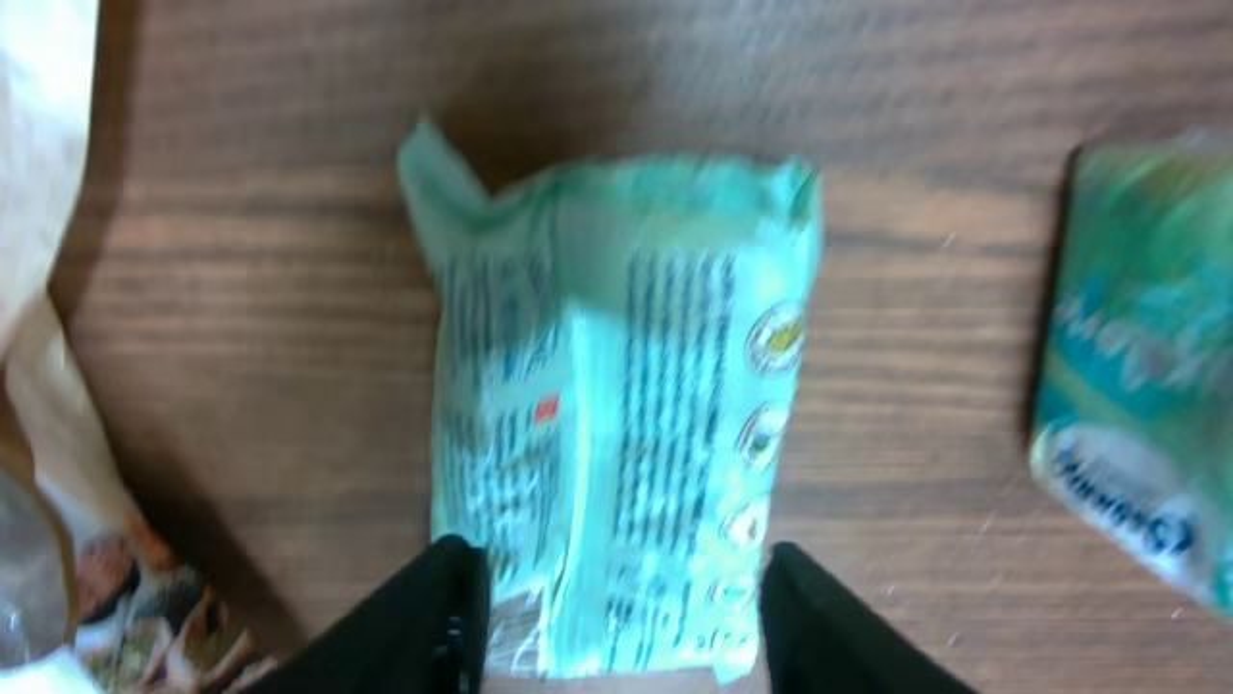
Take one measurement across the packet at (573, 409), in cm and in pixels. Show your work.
Physical size ≈ 6.3 cm
Edge pixels: (433, 396), (782, 430)
Apparent size = sqrt((782 - 433)^2 + (430 - 396)^2) = 351 px
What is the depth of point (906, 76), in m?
0.116
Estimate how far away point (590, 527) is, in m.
0.118
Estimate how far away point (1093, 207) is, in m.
0.117
